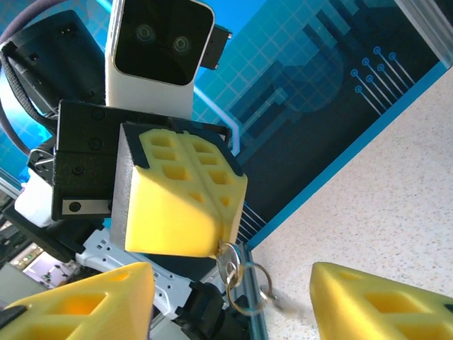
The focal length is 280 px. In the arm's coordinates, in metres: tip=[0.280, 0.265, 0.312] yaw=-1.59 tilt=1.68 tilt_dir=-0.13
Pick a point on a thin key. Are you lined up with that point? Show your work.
Thin key: pixel (230, 265)
Spot straight below the gripper: (231, 275)
Gap right in the image ≈ 0.004 m
Gap up in the image ≈ -0.001 m
Image right, in the arm's axes = (cos(yaw), sin(yaw)) = (cos(-1.59), sin(-1.59)) = (-0.019, -1.000)
Image up, in the arm's axes = (-sin(yaw), cos(yaw)) = (1.000, -0.019)
Move = gap right · image right + gap up · image up = 0.004 · (-0.019, -1.000) + (-0.001) · (1.000, -0.019) = (-0.001, -0.004) m
Goal = tip + move = (0.280, 0.265) + (-0.001, -0.004) = (0.279, 0.261) m
Length of the move = √((-0.001)² + (-0.004)²) = 0.004 m
Lined up (within 0.02 m)? 0.004 < 0.02, so yes
